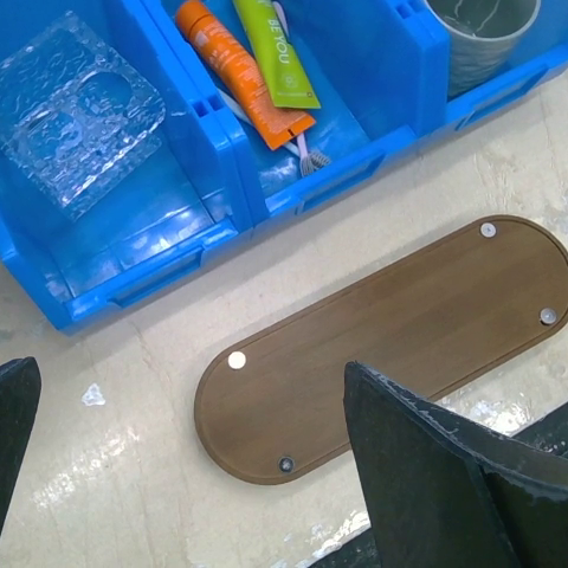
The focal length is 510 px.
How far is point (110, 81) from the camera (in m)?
0.353
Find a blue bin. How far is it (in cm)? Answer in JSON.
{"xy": [217, 186], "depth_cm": 34.5}
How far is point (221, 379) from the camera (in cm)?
36.0
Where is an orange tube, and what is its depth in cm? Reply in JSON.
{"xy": [279, 123], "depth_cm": 41.2}
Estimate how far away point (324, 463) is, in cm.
34.8
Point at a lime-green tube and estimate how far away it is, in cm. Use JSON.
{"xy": [283, 71], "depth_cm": 41.0}
